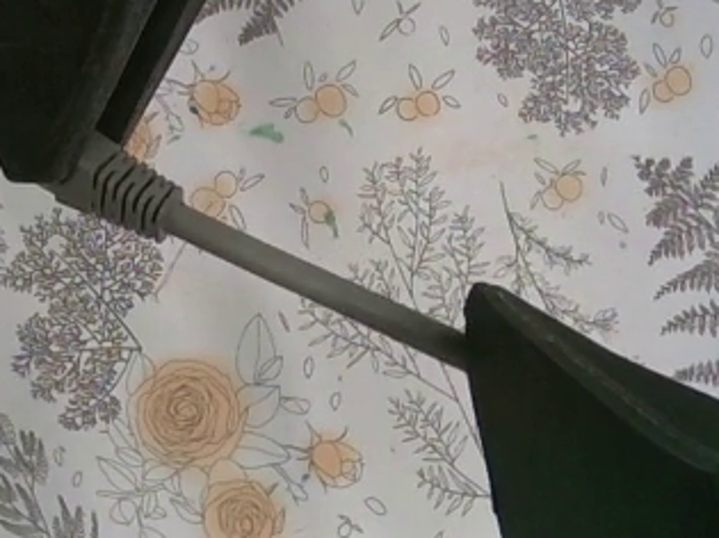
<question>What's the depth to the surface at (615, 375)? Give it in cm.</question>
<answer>roughly 10.9 cm</answer>
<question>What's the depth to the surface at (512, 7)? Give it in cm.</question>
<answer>roughly 35.0 cm</answer>
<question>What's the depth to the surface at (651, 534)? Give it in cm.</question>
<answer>roughly 9.1 cm</answer>
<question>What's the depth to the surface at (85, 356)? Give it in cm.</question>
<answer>roughly 32.5 cm</answer>
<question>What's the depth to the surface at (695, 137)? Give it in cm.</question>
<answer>roughly 35.5 cm</answer>
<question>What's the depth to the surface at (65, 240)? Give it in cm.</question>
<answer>roughly 32.6 cm</answer>
